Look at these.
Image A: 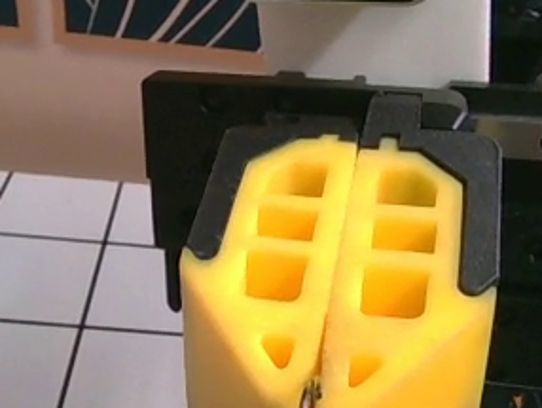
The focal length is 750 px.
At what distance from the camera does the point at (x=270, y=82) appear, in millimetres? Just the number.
164
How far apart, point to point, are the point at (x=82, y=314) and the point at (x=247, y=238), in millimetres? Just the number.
448
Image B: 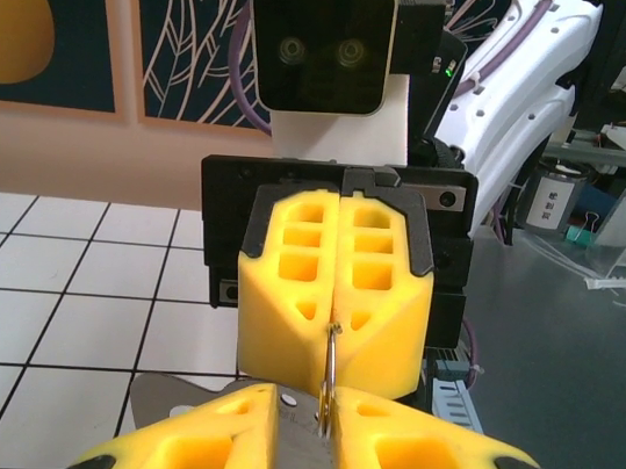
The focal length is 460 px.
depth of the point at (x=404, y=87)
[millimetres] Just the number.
164
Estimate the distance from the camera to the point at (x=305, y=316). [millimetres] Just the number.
108
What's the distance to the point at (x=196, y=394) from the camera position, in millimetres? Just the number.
428
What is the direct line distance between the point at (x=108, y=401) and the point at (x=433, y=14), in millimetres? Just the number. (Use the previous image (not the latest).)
385
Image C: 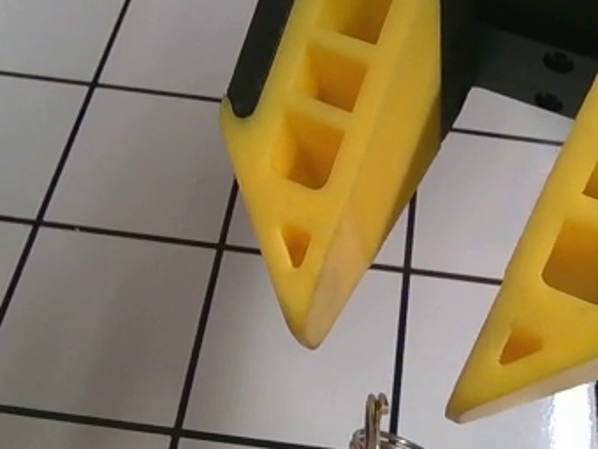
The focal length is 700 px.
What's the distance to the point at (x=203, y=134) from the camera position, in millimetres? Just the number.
416
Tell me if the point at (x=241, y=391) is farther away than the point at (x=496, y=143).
No.
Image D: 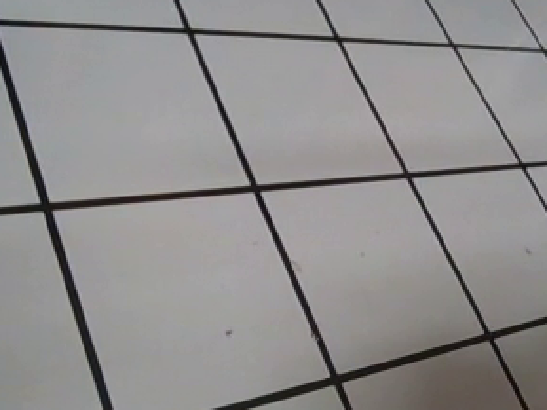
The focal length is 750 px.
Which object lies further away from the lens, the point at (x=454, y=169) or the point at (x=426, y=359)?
point at (x=454, y=169)
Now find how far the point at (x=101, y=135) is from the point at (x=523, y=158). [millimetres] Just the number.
273
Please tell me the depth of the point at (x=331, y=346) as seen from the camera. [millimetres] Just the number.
332
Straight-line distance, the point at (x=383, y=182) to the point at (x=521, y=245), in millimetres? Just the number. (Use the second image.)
667
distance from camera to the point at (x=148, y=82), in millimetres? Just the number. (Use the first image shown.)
165
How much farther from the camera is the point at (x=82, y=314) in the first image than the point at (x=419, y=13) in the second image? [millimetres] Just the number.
404
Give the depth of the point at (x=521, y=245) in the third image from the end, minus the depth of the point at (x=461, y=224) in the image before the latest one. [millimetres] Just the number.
359
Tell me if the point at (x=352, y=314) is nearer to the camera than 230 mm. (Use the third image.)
No.
